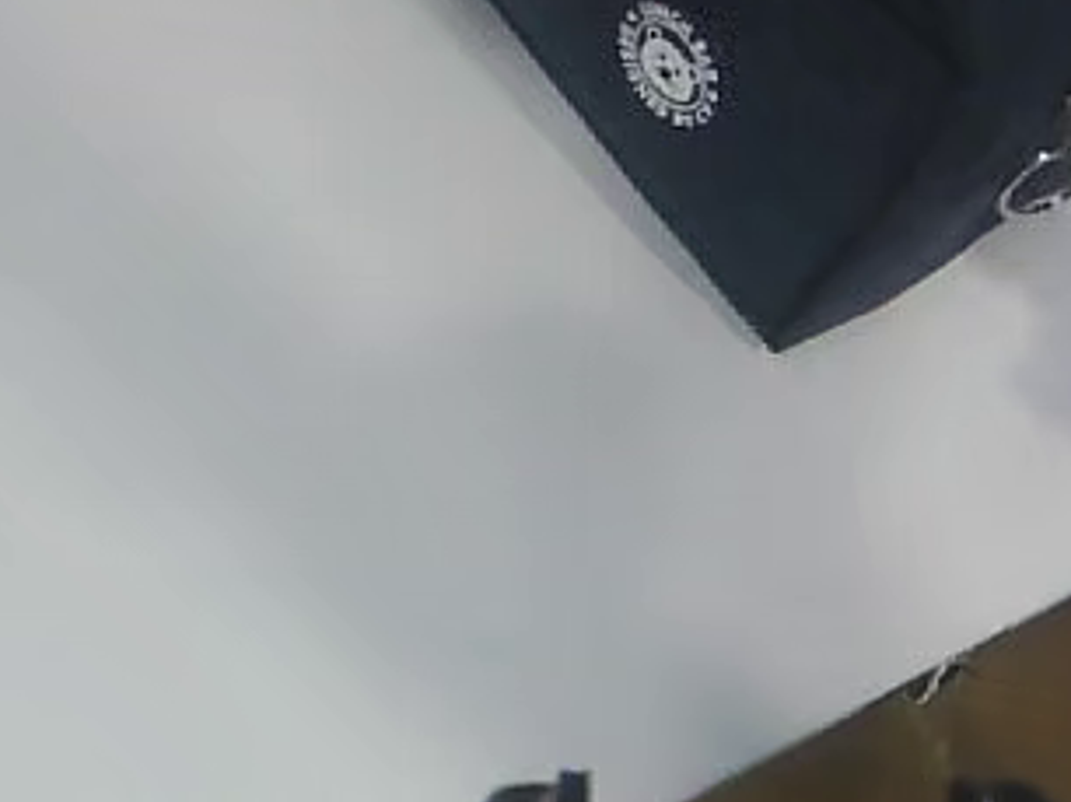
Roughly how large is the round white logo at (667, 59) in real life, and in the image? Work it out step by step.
True size: about 3.4 cm
Edges: (648, 2), (690, 128)
Size in pixels = sqrt((690 - 648)^2 + (128 - 2)^2) = 133 px
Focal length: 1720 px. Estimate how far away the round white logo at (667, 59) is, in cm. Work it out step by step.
Depth = focal length * true size / size in pixels = 1720 * 3.4 / 133 = 44.0 cm
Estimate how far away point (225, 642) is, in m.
0.435
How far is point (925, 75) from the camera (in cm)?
38.8
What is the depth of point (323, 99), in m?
0.495
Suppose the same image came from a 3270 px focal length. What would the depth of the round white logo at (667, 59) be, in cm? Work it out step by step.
Depth = focal length * true size / size in pixels = 3270 * 3.4 / 133 = 83.6 cm
